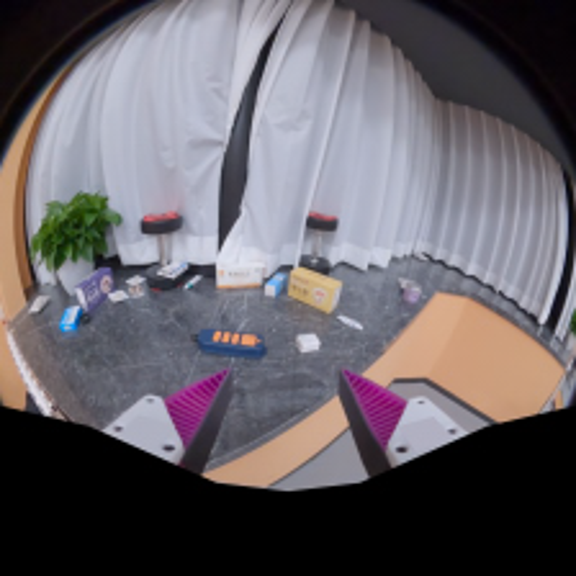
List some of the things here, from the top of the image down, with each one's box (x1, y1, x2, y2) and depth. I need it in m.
1. red and black stool: [298, 211, 339, 275], 0.905 m
2. red and black stool: [141, 211, 183, 291], 0.664 m
3. small white box: [216, 262, 265, 288], 0.843 m
4. small white box: [157, 262, 190, 280], 0.747 m
5. yellow box: [288, 267, 342, 314], 0.745 m
6. blue and white box: [265, 273, 288, 298], 0.819 m
7. small purple jar: [404, 283, 422, 303], 0.886 m
8. small white box: [108, 291, 129, 303], 0.654 m
9. dark blue power strip: [195, 329, 267, 360], 0.530 m
10. small white box: [296, 334, 321, 352], 0.583 m

